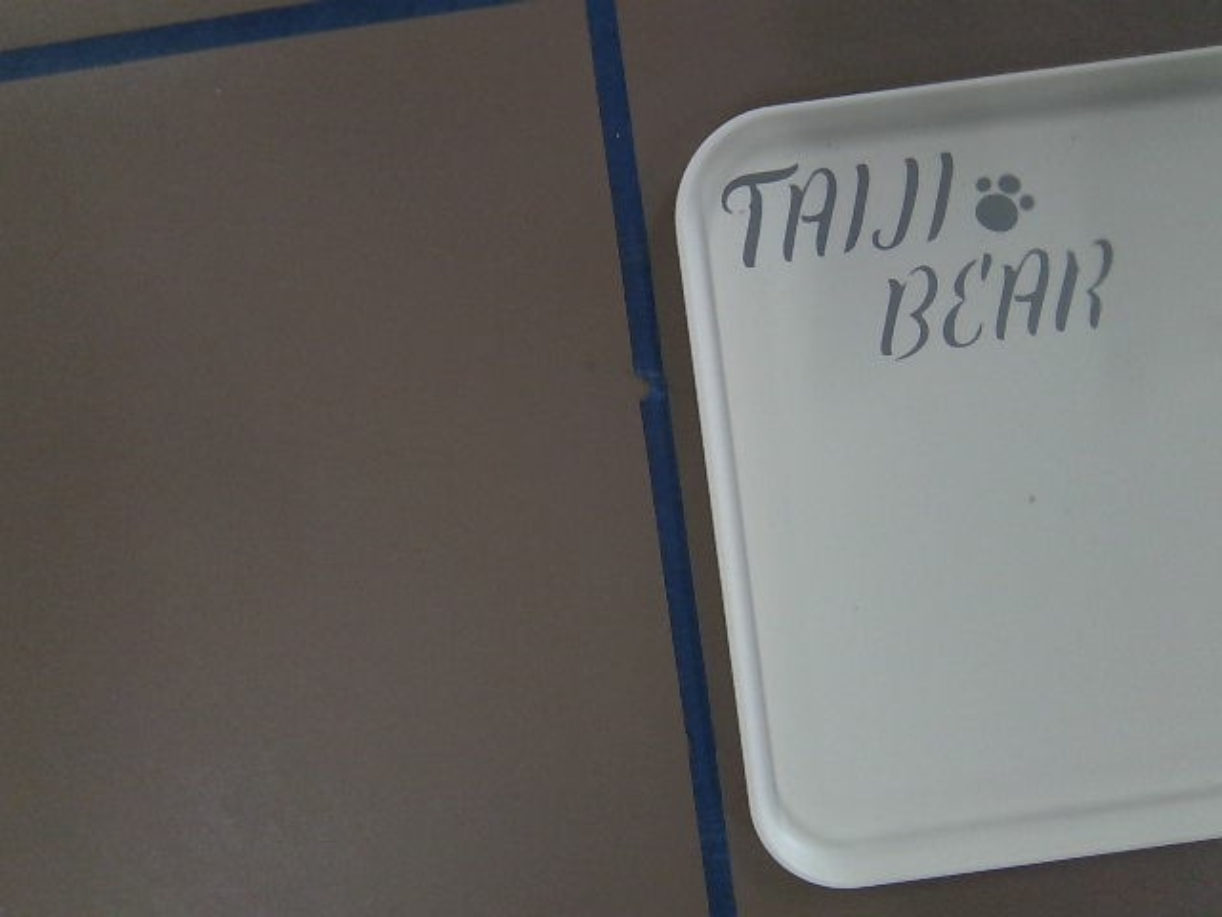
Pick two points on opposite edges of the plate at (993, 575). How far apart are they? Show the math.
Physical size ≈ 27.4 cm
Opposite edges: (941, 85), (1040, 862)
Size in the image = √((1040 - 941)² + (862 - 85)²) = 783 px
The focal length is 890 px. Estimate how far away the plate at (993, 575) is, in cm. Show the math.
Depth = focal length × physical size / size in the image = 890 × 27.4 / 783 = 31.1 cm
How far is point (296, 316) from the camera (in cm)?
30.6
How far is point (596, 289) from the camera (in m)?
0.31
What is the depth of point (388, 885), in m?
0.33
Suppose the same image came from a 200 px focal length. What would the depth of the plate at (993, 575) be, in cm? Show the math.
Depth = focal length × physical size / size in the image = 200 × 27.4 / 783 = 7.0 cm
